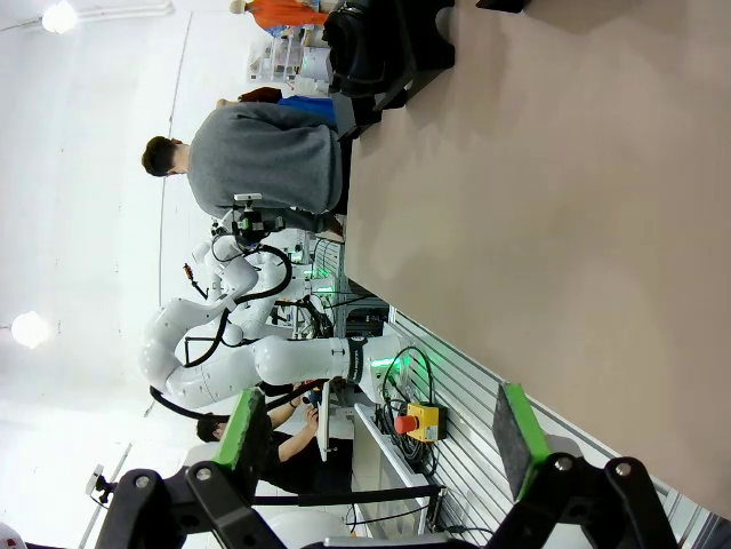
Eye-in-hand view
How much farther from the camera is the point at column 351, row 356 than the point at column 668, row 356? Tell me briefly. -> 0.850 metres.
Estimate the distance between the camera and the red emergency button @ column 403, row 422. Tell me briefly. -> 0.823 metres or so.
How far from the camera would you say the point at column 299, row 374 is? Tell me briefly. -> That's 1.010 metres.
